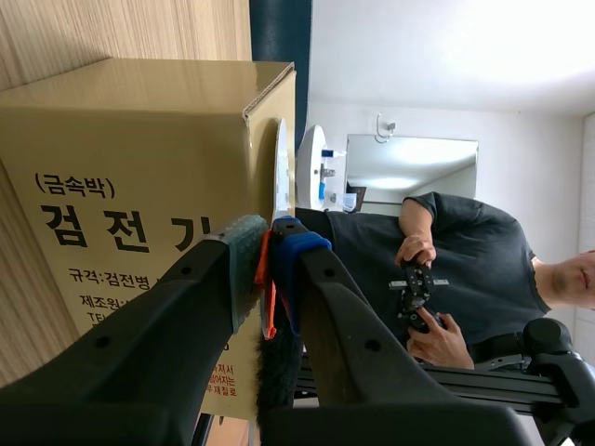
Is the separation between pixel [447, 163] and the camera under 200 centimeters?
no
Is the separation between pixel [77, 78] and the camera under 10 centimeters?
no
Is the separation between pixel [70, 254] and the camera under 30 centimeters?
yes
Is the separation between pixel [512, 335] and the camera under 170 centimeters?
yes
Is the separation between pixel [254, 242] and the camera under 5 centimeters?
no
